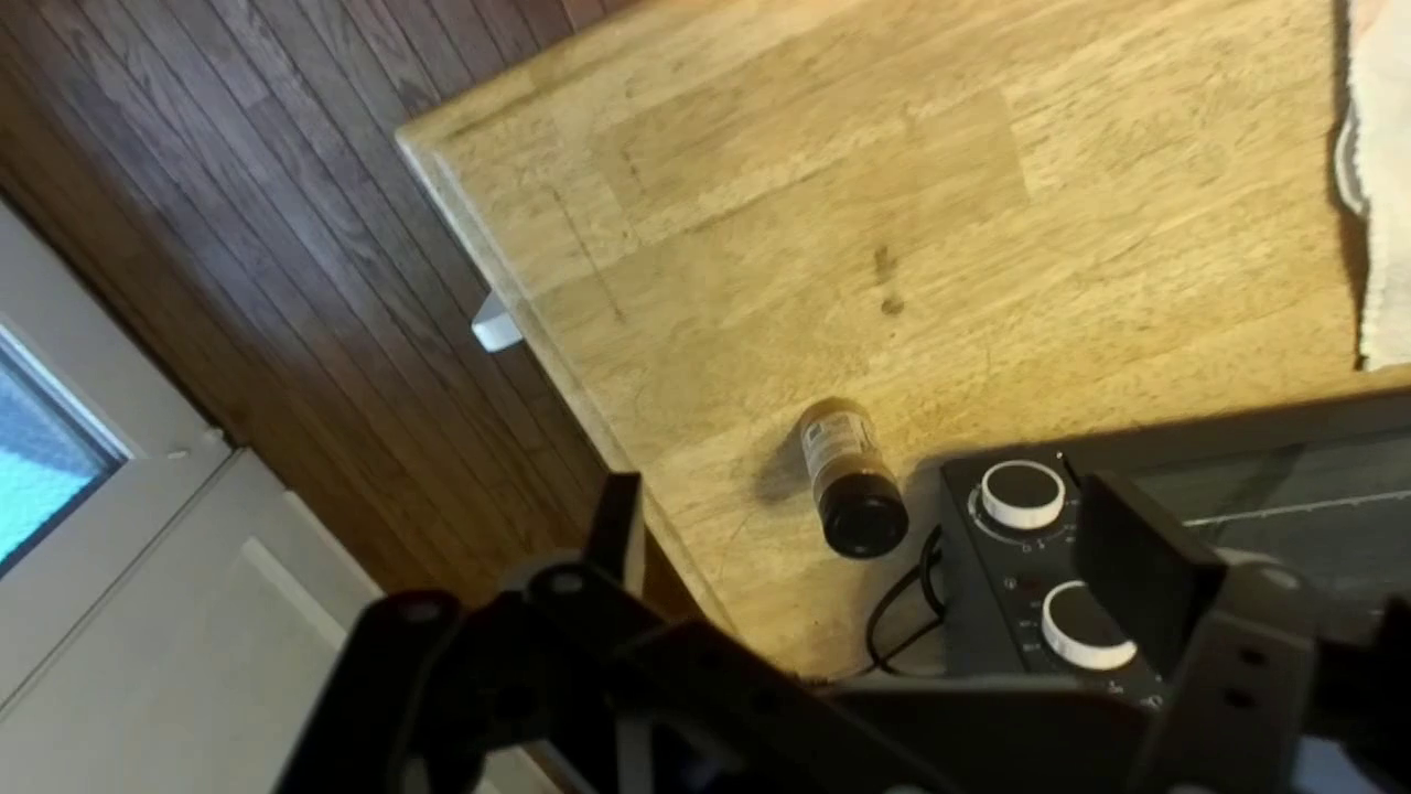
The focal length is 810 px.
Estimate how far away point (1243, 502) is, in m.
0.435
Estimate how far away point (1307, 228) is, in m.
0.442
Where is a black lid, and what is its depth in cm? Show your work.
Pixel: (860, 503)
Endpoints: (855, 474), (872, 557)
Apparent span = √((872 − 855)² + (557 − 474)²) = 85 px
True span ≈ 4.5 cm
Depth = focal length × true span / apparent span = 810 × 4.5 / 85 = 42.9 cm
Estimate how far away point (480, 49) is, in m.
1.246
